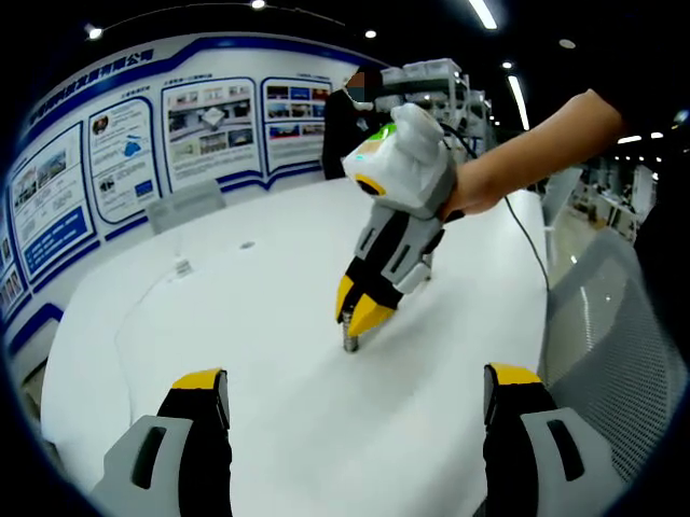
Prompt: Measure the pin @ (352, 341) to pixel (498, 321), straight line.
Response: The distance separating the pin @ (352, 341) and pixel (498, 321) is roughly 7.8 in.

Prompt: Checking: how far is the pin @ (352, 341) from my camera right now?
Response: Measured from the camera, the pin @ (352, 341) is 9.2 in away.

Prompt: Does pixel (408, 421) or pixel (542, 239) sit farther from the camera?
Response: Of pixel (408, 421) and pixel (542, 239), the one sitting further away is pixel (542, 239).

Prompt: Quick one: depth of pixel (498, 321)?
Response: Along the camera's viewing axis, pixel (498, 321) is 10.0 in out.

